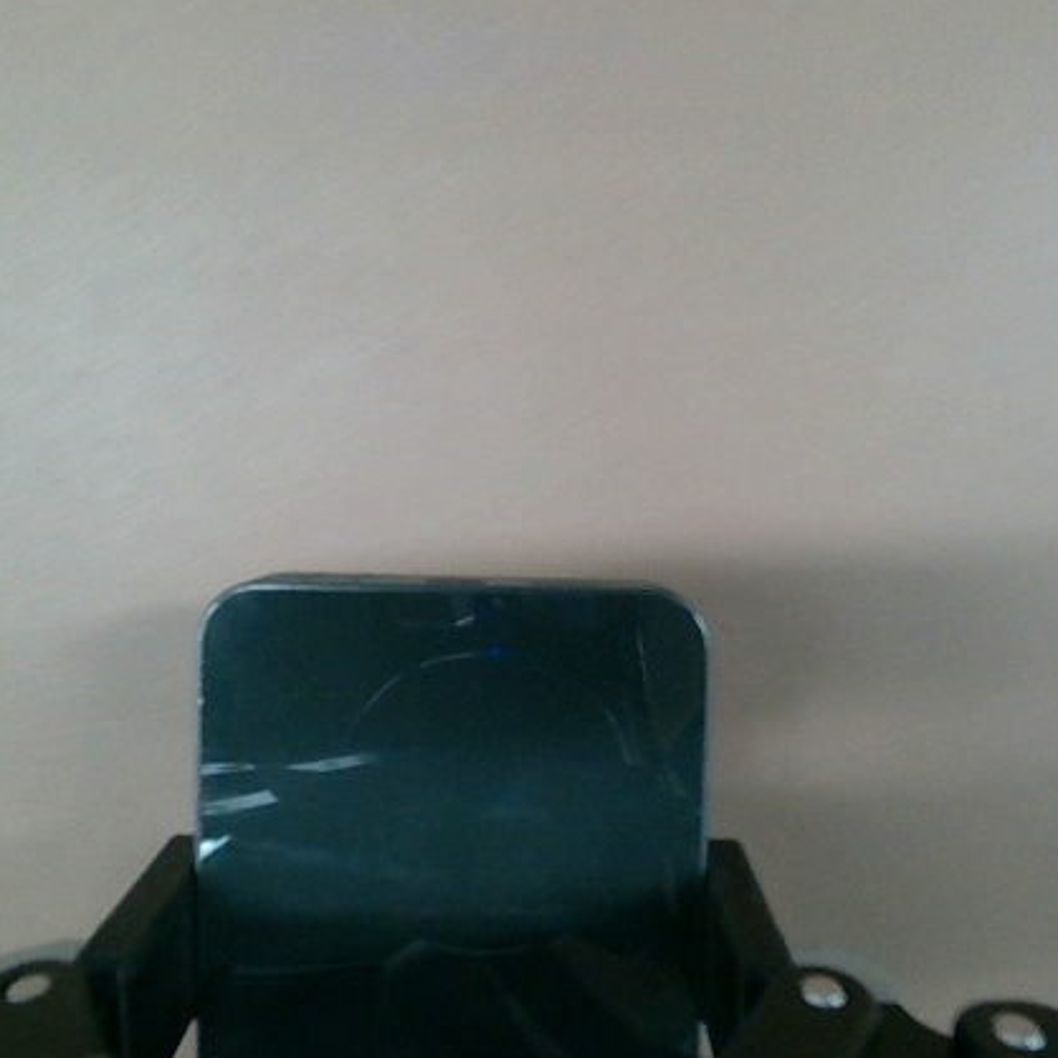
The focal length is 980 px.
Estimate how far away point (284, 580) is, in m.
0.140
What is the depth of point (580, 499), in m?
0.195
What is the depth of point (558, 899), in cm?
14.0
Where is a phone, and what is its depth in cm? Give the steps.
Location: (451, 836)
Opposite edges: (198, 850), (702, 850)
Size in the image = 702 − 198 = 504 px
Real size ≈ 7.1 cm
Distance from the camera = focal length × real size ÷ size in the image = 980 × 7.1 ÷ 504 = 13.8 cm
